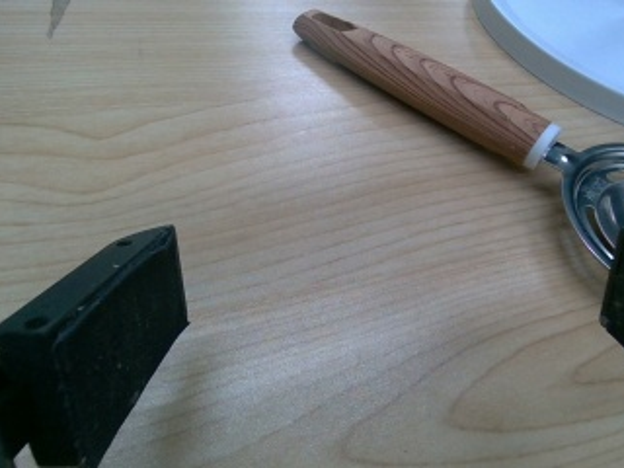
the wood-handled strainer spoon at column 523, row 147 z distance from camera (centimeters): 14
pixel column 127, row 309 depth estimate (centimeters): 7
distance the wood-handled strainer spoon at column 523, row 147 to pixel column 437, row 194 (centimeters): 3
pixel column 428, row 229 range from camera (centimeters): 14
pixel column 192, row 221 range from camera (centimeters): 13
